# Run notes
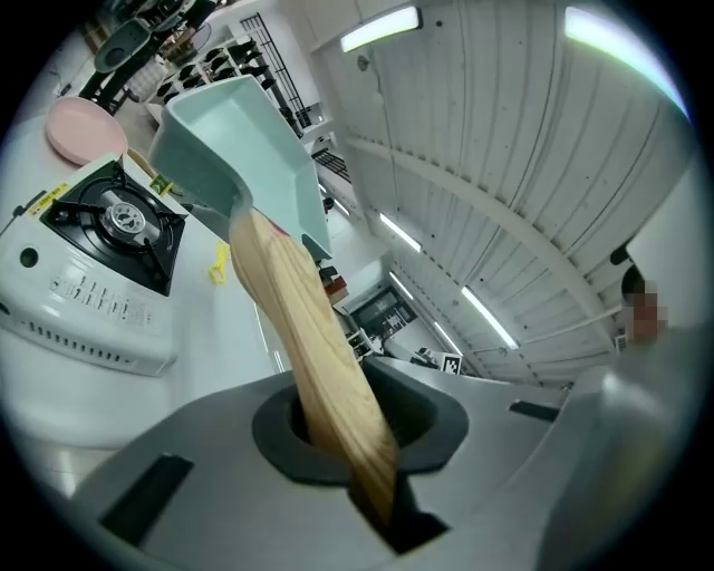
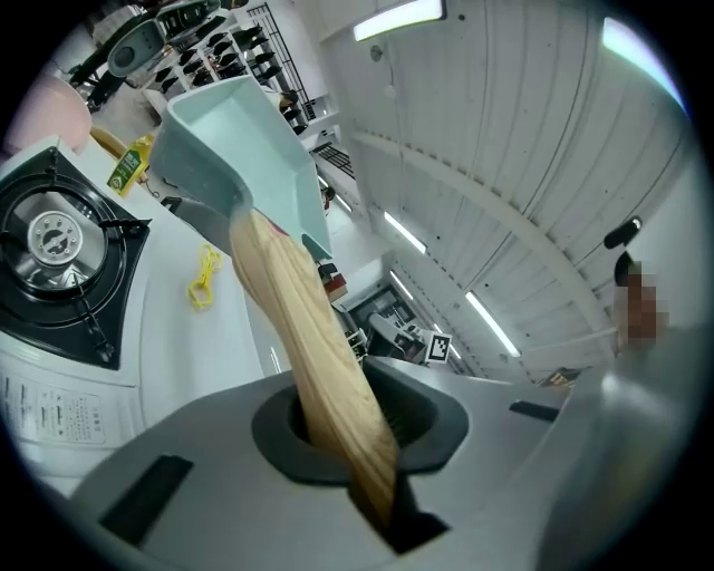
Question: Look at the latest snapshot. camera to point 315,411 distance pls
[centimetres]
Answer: 5.5

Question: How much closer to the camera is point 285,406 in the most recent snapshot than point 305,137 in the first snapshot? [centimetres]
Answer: 191.1

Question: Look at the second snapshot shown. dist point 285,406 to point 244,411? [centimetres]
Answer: 1.6

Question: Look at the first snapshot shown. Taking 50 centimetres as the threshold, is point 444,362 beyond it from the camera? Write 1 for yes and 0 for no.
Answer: 0

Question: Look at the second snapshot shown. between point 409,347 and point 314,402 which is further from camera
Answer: point 409,347

